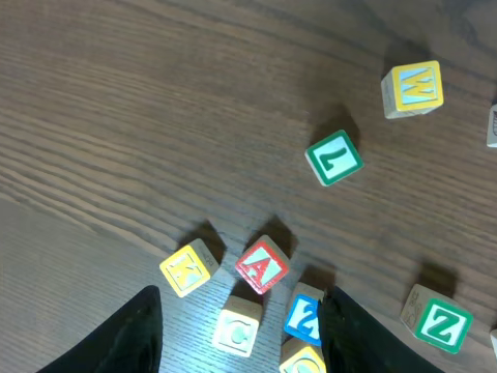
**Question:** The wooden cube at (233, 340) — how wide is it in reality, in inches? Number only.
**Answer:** 1.1

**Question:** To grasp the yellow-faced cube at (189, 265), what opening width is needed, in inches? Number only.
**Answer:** 1.5

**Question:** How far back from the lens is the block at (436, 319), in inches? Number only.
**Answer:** 8.8

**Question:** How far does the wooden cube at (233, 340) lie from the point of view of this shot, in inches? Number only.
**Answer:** 9.7

